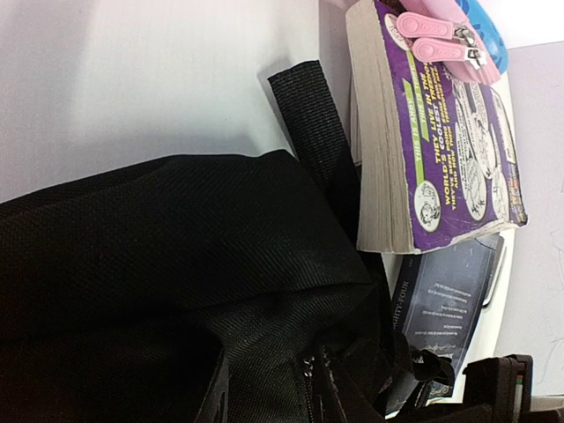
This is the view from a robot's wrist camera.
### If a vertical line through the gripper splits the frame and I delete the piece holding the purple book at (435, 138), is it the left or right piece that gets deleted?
Right.

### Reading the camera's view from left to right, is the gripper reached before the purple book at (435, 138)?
Yes.

